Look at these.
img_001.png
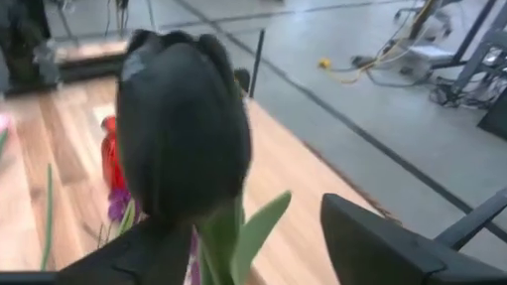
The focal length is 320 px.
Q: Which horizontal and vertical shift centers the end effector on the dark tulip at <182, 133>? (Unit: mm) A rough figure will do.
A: left 21 / up 32
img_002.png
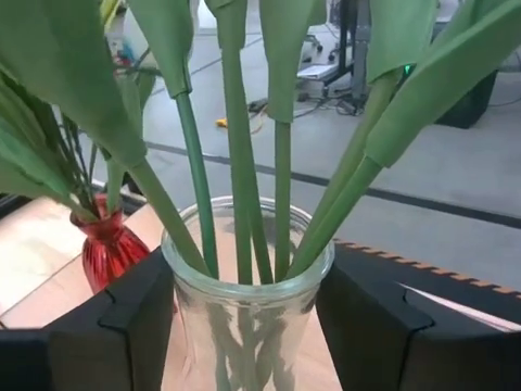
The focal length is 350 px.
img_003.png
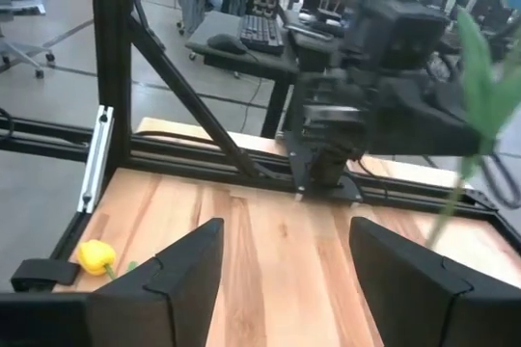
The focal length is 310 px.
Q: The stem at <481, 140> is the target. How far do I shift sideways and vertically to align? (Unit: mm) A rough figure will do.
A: right 122 / up 10
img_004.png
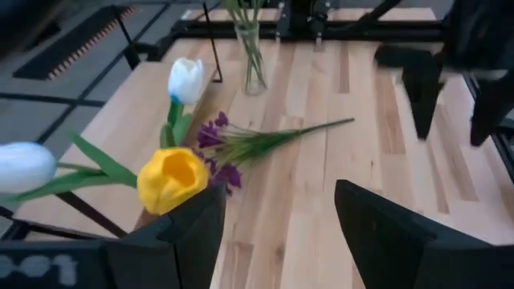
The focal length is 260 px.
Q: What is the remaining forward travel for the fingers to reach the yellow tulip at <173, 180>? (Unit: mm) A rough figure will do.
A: 10
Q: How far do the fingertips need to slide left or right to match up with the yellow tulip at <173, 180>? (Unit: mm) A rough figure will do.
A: left 49
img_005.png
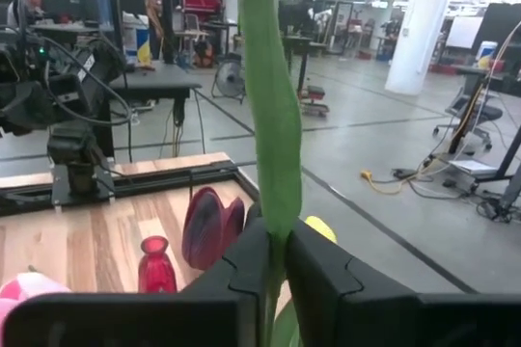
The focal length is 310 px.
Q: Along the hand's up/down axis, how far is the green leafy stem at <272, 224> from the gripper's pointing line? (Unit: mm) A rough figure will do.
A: up 7
